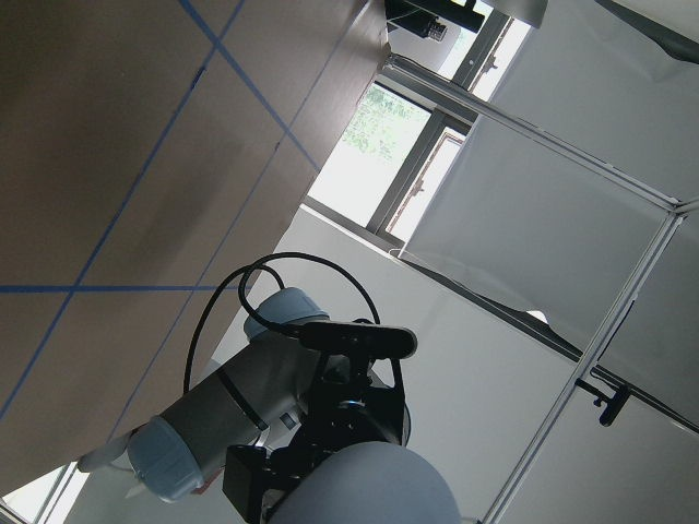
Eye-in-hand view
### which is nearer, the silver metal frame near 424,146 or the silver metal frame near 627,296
The silver metal frame near 627,296

